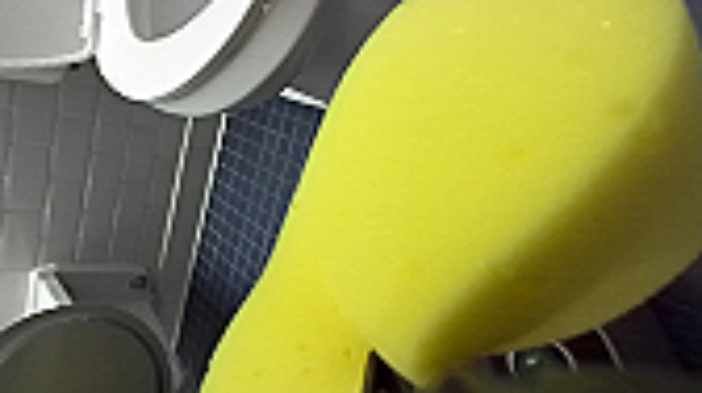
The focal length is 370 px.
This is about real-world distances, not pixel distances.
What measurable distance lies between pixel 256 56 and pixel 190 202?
2.977 feet

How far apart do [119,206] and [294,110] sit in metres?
0.570

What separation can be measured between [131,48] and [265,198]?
536mm

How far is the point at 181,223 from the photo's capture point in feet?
3.875

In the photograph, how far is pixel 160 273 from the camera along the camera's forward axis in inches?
47.10

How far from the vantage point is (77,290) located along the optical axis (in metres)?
0.978

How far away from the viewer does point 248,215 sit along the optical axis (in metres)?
1.050

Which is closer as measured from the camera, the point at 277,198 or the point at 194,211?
the point at 277,198

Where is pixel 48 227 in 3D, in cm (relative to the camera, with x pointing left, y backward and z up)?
(73.5, -90.9, -7.0)

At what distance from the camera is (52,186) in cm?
88.4

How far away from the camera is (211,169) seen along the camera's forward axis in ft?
3.869

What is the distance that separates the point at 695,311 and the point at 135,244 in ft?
4.074

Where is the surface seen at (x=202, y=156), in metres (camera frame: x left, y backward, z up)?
(0.433, -1.143, 0.135)

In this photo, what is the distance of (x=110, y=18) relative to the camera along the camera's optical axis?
0.574 metres

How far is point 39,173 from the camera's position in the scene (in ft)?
2.805

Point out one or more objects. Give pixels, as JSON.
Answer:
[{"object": "round grey bin", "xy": [89, 349]}, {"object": "bright yellow sponge", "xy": [503, 198]}]

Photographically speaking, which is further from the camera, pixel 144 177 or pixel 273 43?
pixel 144 177

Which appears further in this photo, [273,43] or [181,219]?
[181,219]
